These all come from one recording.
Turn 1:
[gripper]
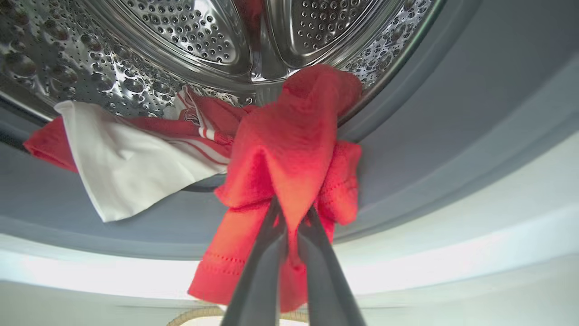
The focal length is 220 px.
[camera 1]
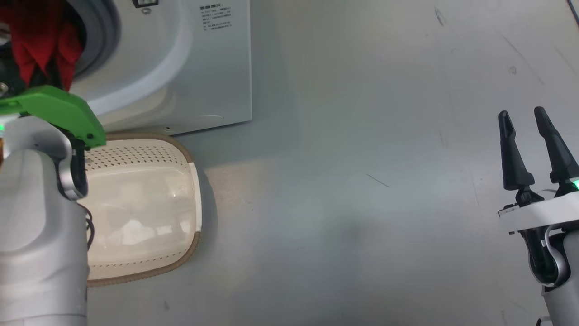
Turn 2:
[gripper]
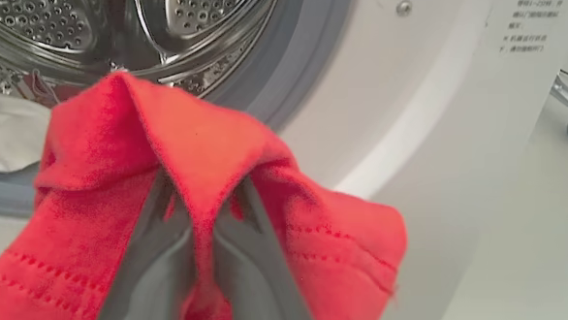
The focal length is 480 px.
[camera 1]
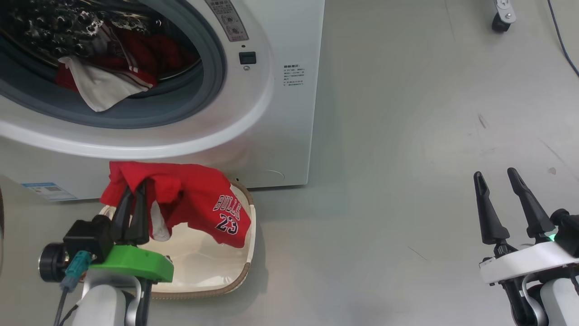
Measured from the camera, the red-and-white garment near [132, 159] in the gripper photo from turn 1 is 15.4 cm away.
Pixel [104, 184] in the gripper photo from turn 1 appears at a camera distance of 14.6 cm.
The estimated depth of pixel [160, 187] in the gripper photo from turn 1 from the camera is 16.8 cm.
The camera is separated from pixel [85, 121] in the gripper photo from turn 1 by 13.8 cm.
